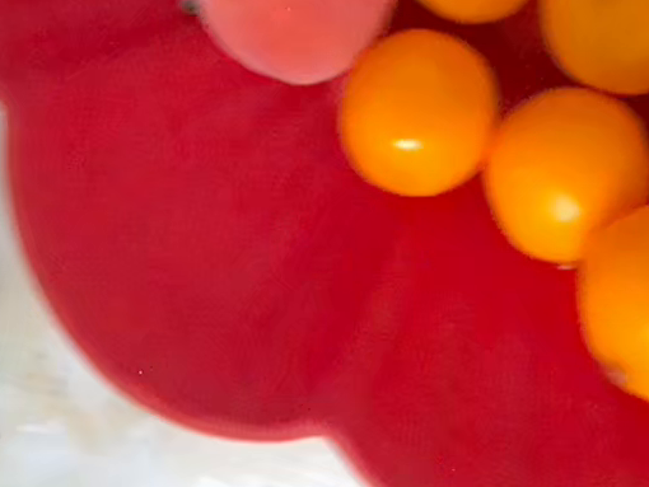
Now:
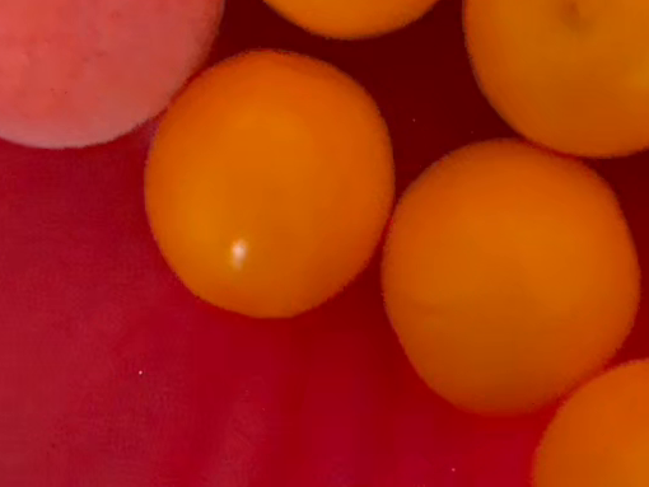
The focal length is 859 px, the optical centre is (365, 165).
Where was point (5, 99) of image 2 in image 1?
[271, 45]
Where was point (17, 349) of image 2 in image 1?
[254, 213]
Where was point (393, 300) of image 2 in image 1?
[493, 182]
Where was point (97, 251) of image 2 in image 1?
[303, 162]
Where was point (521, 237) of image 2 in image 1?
[572, 135]
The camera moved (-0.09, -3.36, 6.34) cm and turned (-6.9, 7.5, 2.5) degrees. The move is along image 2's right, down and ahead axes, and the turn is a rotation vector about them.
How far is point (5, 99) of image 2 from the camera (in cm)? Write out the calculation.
In image 1: (271, 45)
Lens distortion: small, but non-square pixels can throw off triangulation
Depth by eye ≈ 9.6 cm
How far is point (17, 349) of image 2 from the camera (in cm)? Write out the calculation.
In image 1: (254, 213)
Lens distortion: small, but non-square pixels can throw off triangulation
Depth by eye ≈ 11.4 cm
